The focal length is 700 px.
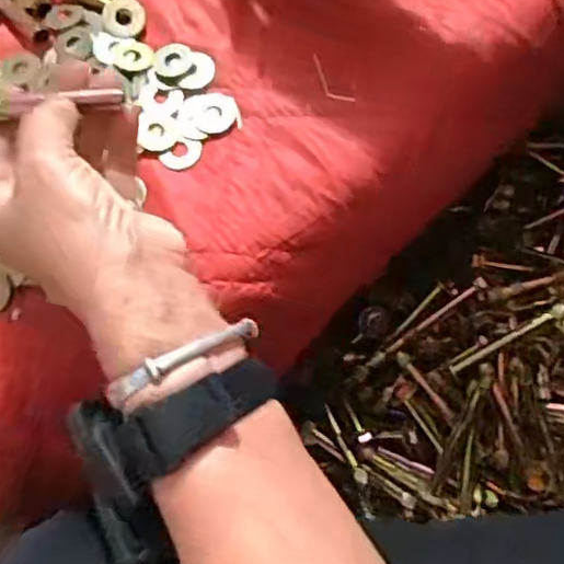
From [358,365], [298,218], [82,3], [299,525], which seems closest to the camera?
[299,525]

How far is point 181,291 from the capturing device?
295 mm

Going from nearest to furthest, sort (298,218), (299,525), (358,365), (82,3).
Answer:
(299,525) → (298,218) → (82,3) → (358,365)

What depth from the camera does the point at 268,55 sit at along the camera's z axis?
0.418 metres

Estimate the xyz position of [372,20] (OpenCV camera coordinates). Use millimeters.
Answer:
(55, -158, 410)

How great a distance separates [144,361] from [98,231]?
5.6 centimetres

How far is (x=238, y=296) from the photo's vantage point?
0.389m

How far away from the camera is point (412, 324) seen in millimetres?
532

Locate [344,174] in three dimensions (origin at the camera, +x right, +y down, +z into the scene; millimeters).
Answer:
(35, -61, 391)

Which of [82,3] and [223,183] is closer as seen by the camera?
[223,183]

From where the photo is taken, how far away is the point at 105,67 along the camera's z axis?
0.421m

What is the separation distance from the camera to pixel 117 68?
0.418 m

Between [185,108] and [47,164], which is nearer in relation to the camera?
[47,164]

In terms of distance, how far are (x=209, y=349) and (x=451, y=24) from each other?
25.7 cm

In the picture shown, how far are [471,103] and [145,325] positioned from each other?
250 mm

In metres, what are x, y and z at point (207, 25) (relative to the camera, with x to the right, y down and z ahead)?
(-0.046, -0.157, 0.426)

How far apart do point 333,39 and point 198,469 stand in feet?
0.879

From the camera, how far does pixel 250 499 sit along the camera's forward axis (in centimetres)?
25.9

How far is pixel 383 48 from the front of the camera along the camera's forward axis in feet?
1.336

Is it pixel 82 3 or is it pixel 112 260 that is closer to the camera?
pixel 112 260

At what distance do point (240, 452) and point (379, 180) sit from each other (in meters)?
0.189

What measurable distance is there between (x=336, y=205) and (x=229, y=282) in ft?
0.242

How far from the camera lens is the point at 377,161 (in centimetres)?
39.1
